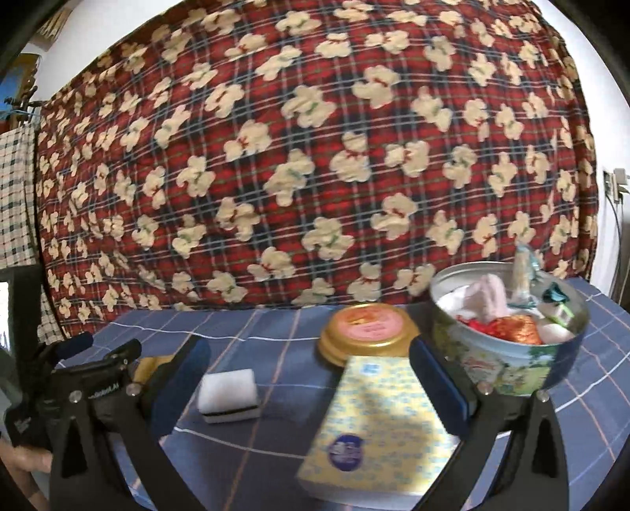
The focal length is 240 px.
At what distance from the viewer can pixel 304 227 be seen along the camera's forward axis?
36.8 centimetres

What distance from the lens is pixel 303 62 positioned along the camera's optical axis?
0.898 ft

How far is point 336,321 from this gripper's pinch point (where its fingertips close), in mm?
155

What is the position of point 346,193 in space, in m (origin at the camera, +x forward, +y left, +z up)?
(0.344, -0.058, 0.112)

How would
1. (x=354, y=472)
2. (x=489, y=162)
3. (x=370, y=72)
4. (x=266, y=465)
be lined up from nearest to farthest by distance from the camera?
(x=354, y=472), (x=266, y=465), (x=370, y=72), (x=489, y=162)

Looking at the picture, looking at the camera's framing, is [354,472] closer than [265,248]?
Yes

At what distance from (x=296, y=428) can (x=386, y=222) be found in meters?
0.306

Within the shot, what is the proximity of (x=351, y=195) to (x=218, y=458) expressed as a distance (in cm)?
36.6

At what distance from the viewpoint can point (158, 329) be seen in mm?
398

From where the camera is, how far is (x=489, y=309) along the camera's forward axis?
22.7 centimetres

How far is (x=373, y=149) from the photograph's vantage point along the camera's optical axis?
0.317 m

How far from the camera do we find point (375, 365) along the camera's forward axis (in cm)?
19.1

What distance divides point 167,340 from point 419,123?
21.61 inches

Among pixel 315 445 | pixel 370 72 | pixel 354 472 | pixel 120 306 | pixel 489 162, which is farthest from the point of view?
pixel 120 306

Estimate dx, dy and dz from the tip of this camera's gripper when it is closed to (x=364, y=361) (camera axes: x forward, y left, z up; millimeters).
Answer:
(70, -49, -46)

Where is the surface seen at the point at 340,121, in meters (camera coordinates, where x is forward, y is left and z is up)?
(0.301, -0.048, 0.215)

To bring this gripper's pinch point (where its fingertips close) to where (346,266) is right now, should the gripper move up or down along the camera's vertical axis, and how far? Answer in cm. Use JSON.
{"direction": "up", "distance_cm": 4.1}

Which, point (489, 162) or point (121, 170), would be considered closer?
point (489, 162)

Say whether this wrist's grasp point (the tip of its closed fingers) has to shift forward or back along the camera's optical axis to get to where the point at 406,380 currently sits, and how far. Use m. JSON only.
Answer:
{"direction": "forward", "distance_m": 0.035}

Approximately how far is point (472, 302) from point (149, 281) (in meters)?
0.609

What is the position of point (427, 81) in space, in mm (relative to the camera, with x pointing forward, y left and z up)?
(262, -191, 300)

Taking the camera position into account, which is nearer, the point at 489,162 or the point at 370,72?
the point at 370,72

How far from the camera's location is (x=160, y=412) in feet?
0.200

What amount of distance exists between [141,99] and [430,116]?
55.3 cm

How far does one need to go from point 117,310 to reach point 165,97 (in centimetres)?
57.1

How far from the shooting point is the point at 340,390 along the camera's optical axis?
17.3 cm

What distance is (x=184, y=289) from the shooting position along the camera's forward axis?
44.2 centimetres
